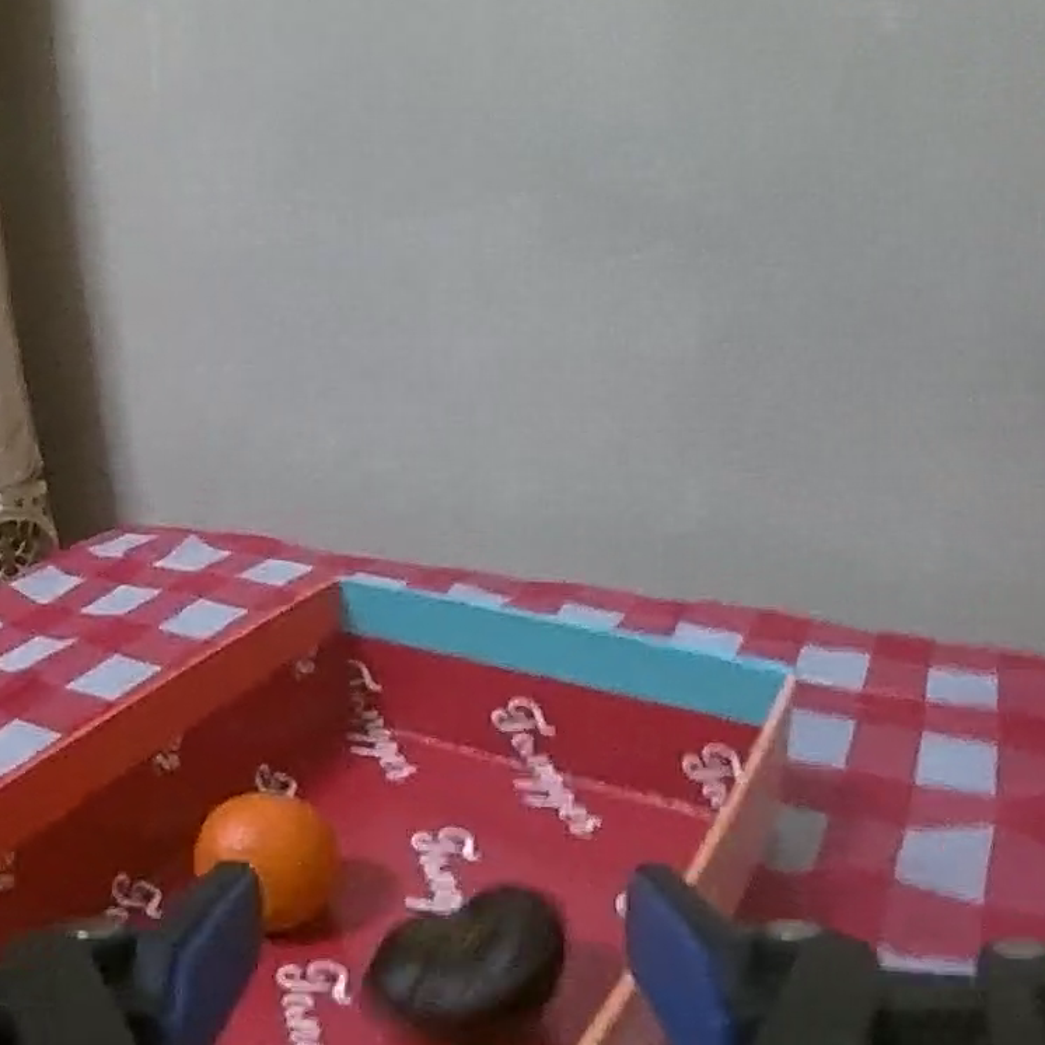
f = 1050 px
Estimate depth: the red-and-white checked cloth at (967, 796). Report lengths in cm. It's roughly 32.5 centimeters from the lens.
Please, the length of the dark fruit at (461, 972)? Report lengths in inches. Best guess, 1.8 inches.
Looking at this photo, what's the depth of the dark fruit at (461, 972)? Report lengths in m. Estimated at 0.231 meters.
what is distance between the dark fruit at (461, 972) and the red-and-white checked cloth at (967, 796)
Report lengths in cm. Somewhere around 20.0 centimeters.
